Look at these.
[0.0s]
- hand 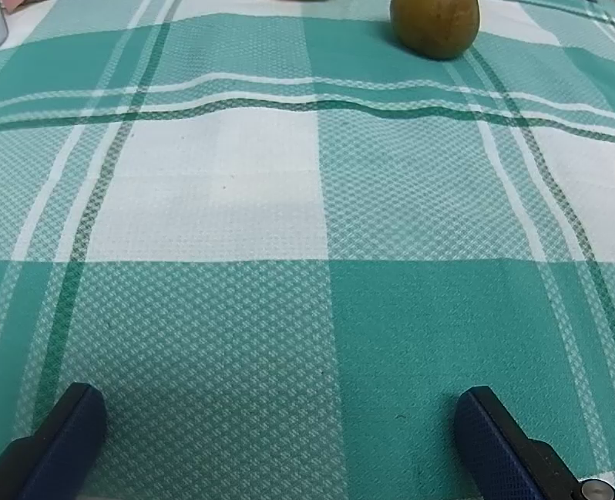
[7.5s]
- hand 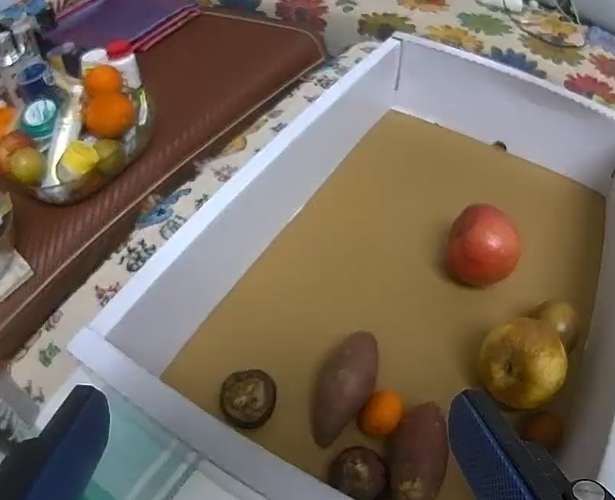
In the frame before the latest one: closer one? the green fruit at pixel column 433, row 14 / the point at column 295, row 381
The point at column 295, row 381.

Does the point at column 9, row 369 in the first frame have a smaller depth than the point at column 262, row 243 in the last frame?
Yes.

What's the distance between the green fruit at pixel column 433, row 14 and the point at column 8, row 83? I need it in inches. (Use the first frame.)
9.0 inches.

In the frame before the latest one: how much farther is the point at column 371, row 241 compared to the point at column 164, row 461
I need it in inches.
1.8 inches.

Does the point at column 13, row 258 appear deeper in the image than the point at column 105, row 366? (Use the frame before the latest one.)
Yes.

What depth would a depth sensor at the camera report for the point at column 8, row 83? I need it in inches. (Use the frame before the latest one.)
8.4 inches.

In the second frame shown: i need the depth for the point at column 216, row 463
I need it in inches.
8.4 inches.

